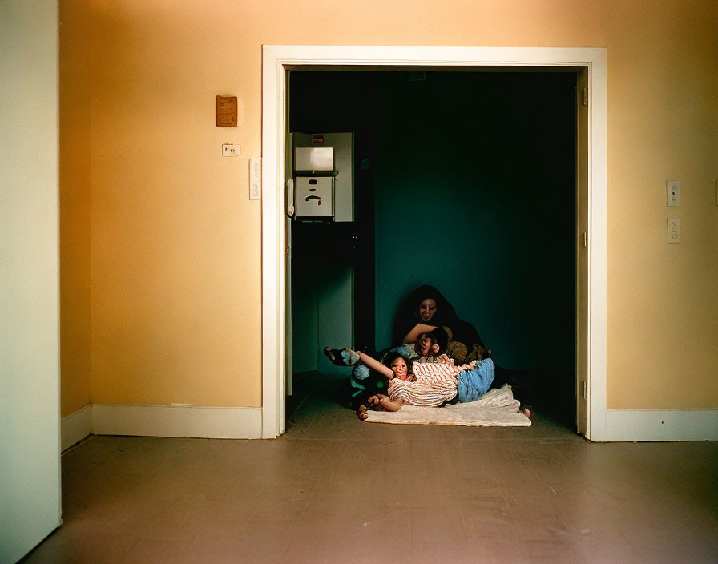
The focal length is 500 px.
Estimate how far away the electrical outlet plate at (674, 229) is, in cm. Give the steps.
Edges: (673, 218), (673, 243)
Real size ~ 13.2 cm
Apparent size = 243 - 218 = 25 px
Distance from the camera = focal length * real size / apparent size = 500 * 13.2 / 25 = 264.0 cm
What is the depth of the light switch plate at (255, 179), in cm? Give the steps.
Edges: (255, 158), (255, 200)
Real size ~ 22.5 cm
Apparent size = 200 - 158 = 42 px
Distance from the camera = focal length * real size / apparent size = 500 * 22.5 / 42 = 267.9 cm
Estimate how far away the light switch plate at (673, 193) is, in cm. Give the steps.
Edges: (673, 180), (673, 207)
Real size ~ 13.7 cm
Apparent size = 207 - 180 = 27 px
Distance from the camera = focal length * real size / apparent size = 500 * 13.7 / 27 = 253.7 cm
